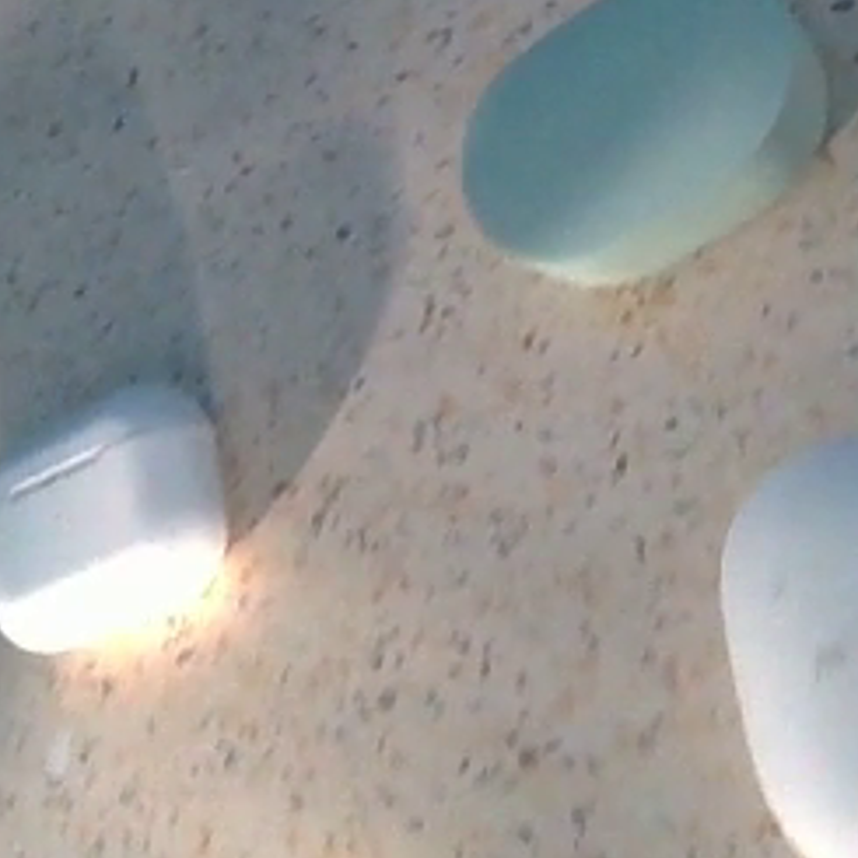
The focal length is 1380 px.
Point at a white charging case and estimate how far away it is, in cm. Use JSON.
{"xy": [106, 520], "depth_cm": 26.3}
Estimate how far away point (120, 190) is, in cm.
31.9
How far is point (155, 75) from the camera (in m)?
0.322
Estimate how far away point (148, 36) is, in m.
0.327
